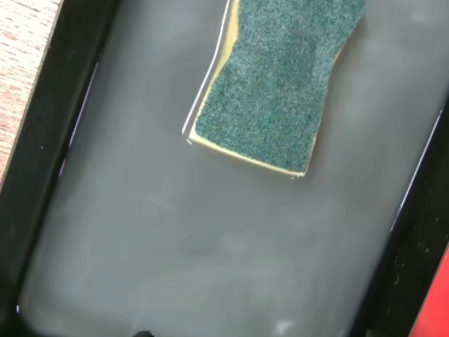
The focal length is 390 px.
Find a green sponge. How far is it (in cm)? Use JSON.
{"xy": [258, 115], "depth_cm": 16.9}
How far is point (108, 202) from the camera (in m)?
0.19
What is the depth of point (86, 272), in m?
0.19
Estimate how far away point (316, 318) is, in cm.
21.7
